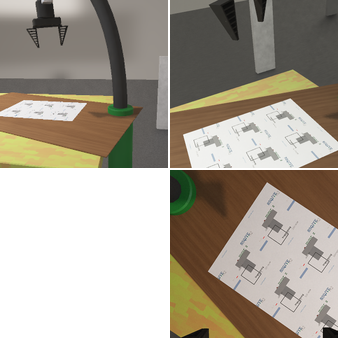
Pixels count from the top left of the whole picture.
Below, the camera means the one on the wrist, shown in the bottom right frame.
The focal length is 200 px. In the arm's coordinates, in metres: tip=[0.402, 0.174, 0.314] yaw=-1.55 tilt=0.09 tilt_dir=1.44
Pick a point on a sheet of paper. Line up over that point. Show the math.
Sheet of paper: pixel (301, 267)
Going straight down, the gripper lands at: (277, 282)
Error right in the picture ~ 0.046 m
Error up in the picture ~ 0.028 m
Picture right, in the arm's axes = (cos(yaw), sin(yaw)) = (cos(-1.55), sin(-1.55)) = (0.021, -1.000)
Picture up, in the arm's axes = (-sin(yaw), cos(yaw)) = (1.000, 0.021)
Move = error right * picture right + error up * picture up = 0.046 * (0.021, -1.000) + 0.028 * (1.000, 0.021) = (0.029, -0.045) m
Target = tip + move = (0.402, 0.174) + (0.029, -0.045) = (0.431, 0.129) m
Distance to move = sqrt(0.029**2 + (-0.045)**2) = 0.054 m
Already lined up (within 0.02 m)? 0.054 >= 0.02, so no
